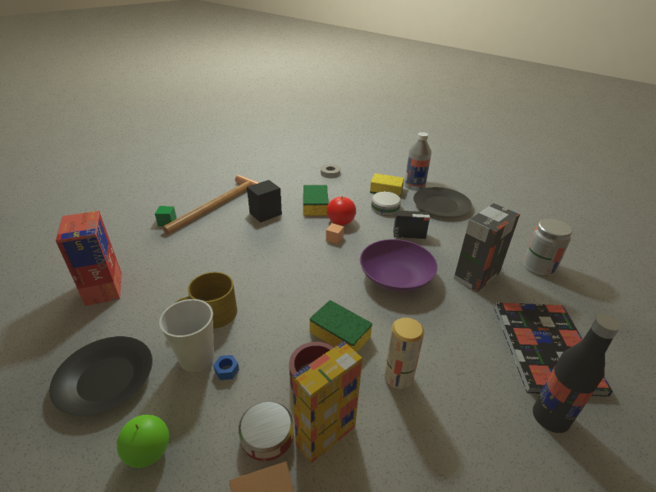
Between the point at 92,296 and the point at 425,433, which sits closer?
the point at 425,433

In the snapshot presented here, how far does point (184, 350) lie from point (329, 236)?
49.2 cm

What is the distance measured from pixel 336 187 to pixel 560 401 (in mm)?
876

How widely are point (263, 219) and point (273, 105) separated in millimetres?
982

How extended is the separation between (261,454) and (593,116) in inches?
80.49

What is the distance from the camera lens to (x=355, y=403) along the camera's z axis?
64.4 centimetres

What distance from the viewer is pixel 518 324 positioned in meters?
0.857

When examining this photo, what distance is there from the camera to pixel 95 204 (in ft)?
4.024

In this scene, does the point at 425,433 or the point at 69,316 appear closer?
the point at 425,433

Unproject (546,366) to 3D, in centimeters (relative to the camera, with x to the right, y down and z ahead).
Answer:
(40.4, 22.2, 77.5)

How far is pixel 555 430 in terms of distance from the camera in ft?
2.245

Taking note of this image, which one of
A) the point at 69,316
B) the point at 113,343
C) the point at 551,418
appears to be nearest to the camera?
the point at 551,418

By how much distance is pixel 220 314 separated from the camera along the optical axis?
83.8cm

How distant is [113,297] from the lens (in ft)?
2.977

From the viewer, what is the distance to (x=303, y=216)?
119.5 cm

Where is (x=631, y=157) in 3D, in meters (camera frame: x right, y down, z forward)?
(1.135, -0.332, 1.568)

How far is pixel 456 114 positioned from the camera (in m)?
1.905

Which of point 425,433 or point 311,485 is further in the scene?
point 425,433

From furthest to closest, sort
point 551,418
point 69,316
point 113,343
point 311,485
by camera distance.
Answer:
point 69,316 → point 113,343 → point 551,418 → point 311,485

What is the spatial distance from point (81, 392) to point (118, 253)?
405 mm

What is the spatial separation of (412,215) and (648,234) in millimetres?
670

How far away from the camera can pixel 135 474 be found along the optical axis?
62.3 centimetres

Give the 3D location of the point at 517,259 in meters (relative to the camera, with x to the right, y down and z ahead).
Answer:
(0.476, 0.034, 1.056)
